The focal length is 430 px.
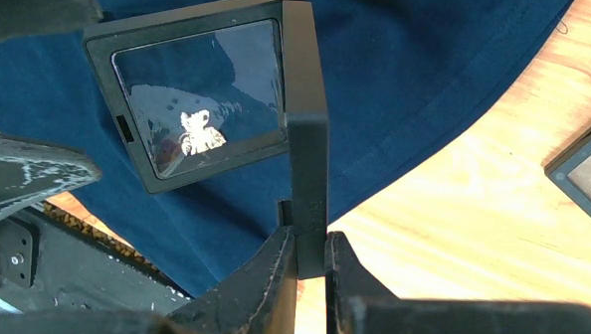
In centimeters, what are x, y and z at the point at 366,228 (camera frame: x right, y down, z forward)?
(5.0, 4.2, 29.1)

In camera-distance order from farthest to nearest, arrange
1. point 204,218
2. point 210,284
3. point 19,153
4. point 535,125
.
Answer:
point 210,284 > point 204,218 > point 535,125 > point 19,153

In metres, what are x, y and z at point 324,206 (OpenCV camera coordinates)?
(0.009, 0.011, 0.120)

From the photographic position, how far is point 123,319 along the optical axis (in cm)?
3.6

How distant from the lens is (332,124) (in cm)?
27.9

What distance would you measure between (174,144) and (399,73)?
143 millimetres

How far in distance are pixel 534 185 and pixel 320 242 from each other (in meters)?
0.18

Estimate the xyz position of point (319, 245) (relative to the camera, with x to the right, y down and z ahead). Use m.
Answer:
(0.008, 0.024, 0.131)

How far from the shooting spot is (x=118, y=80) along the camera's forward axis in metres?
0.15

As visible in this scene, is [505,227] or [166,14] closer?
[166,14]

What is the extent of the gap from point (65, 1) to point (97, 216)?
9.19 inches

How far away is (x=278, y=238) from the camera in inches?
5.05

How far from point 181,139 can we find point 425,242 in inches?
6.97

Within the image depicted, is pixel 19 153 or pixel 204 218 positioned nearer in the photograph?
pixel 19 153

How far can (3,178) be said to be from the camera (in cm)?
14.0

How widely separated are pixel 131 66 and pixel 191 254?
22.5 cm

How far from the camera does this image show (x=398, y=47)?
0.811 ft

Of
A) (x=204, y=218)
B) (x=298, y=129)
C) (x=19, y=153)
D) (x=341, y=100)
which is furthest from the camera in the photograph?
(x=204, y=218)

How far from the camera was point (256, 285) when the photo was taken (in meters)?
0.09

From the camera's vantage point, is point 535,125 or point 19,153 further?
point 535,125

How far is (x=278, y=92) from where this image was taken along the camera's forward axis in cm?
16.9

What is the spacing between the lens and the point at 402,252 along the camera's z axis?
0.28 metres

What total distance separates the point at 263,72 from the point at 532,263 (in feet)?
0.67
